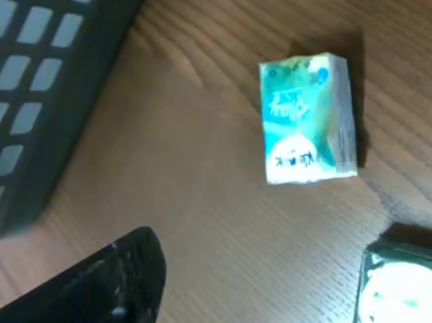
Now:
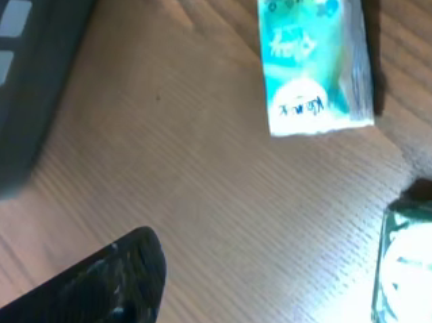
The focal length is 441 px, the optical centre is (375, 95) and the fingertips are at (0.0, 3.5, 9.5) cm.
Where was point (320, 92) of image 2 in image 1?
[311, 148]
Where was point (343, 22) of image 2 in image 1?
[331, 88]
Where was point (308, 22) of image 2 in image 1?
[302, 87]
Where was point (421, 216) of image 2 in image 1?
[395, 256]
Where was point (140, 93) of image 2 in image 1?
[150, 141]
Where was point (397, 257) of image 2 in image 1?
[373, 292]
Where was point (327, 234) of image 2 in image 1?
[314, 272]
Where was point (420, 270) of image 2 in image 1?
[393, 305]
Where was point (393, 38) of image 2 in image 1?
[375, 101]
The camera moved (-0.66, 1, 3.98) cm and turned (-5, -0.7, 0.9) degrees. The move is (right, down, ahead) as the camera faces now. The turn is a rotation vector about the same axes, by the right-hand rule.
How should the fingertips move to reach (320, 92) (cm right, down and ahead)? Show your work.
Same point in image 1: (311, 148)
Lens distortion: small
With the camera's turn undone = (311, 148) rotated by (5, 0.7, -0.9) degrees = (317, 110)
Shift in y = 110 - 92 = 18 px
Pixels from centre = 110 - 95 = 15 px
Depth = (focal length * move down - pixels from centre * move ahead) / shift = (441 * 1 - 15 * 3.98) / 18 = (441 - 59.7) / 18 = 381.3 / 18 = 21.2 cm
Right of the camera = (x - centre x) * depth / focal length = (320 - 375) * 21.2 / 441 = -2.6 cm
Down from the camera = (y - centre y) * depth / focal length = (92 - 95) * 21.2 / 441 = -0.1 cm
Offset = (right, down, depth) - fingertips = (-2.6, -0.1, 21.2) - (0.0, 3.5, 9.5) = (-2.6, -3.6, 11.7) cm
Would closing now pinch that exact spot? no
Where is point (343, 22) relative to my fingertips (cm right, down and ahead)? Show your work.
Same point in image 1: (331, 88)
Lens distortion: small
With the camera's turn undone = (331, 88) rotated by (5, 0.7, -0.9) degrees = (336, 50)
Shift in y = 50 - 22 = 28 px
Pixels from centre = 50 - 95 = -45 px
Depth = (focal length * move down - pixels from centre * move ahead) / shift = (441 * 1 - (-45) * 3.98) / 28 = (441 - (-179.1)) / 28 = 620.1 / 28 = 22.1 cm
Right of the camera = (x - centre x) * depth / focal length = (343 - 375) * 22.1 / 441 = -1.6 cm
Down from the camera = (y - centre y) * depth / focal length = (22 - 95) * 22.1 / 441 = -3.7 cm
Offset = (right, down, depth) - fingertips = (-1.6, -3.7, 22.1) - (0.0, 3.5, 9.5) = (-1.6, -7.2, 12.6) cm
Would closing now pinch that exact spot? no
